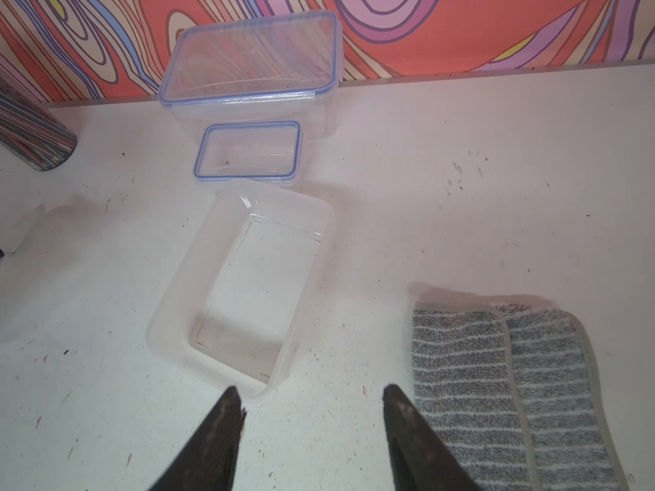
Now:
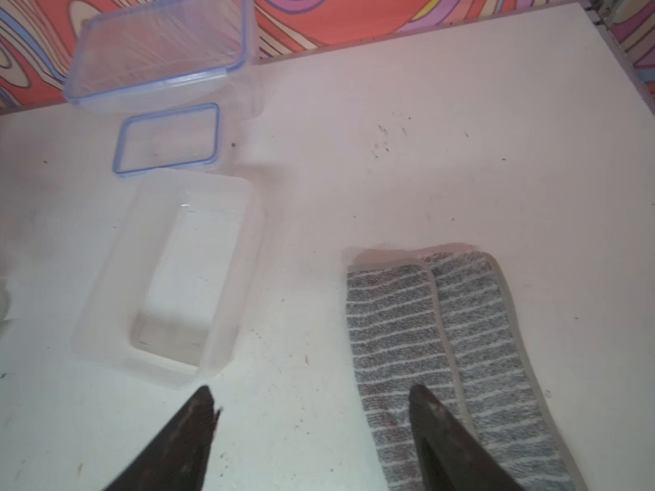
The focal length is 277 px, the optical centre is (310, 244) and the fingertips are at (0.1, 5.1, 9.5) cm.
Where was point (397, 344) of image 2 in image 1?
[464, 392]
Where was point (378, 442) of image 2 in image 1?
out of view
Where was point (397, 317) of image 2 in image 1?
[466, 364]
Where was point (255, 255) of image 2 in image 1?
[320, 275]
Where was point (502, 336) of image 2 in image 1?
[582, 405]
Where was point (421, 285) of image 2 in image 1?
[495, 335]
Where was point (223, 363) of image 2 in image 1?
[281, 380]
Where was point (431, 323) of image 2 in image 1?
[503, 377]
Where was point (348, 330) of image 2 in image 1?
[413, 369]
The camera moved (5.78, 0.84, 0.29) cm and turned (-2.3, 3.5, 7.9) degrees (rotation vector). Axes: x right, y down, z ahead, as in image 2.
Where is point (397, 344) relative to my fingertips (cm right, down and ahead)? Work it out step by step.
In image 1: (464, 392)
Lens distortion: small
Corrected for the turn = (464, 392) rotated by (2.3, -3.5, -7.9) degrees = (457, 353)
Disparity in x = 457 - 397 = 60 px
Pixels from centre = 457 - 310 = 147 px
Depth = (focal length * move right - pixels from centre * move ahead) / disparity = (277 * 5.78 - 147 * 0.29) / 60 = (1601.06 - 42.63) / 60 = 1558.43 / 60 = 26.0 cm
Right of the camera: about 8.2 cm
Down from the camera: about 8.7 cm
From the fingertips = (right, down, depth) - fingertips = (8.2, 8.7, 26.0) - (0.1, 5.1, 9.5) = (8.1, 3.6, 16.5) cm
Would the fingertips close on that exact spot? no
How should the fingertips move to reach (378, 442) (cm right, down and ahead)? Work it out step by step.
In image 1: out of view, so can't triangulate
Depth: about 23.5 cm
Right of the camera: about 5.8 cm
Down from the camera: about 15.7 cm
From the fingertips = (right, down, depth) - fingertips = (5.8, 15.7, 23.5) - (0.1, 5.1, 9.5) = (5.7, 10.6, 14.0) cm
Would the fingertips close on that exact spot? no
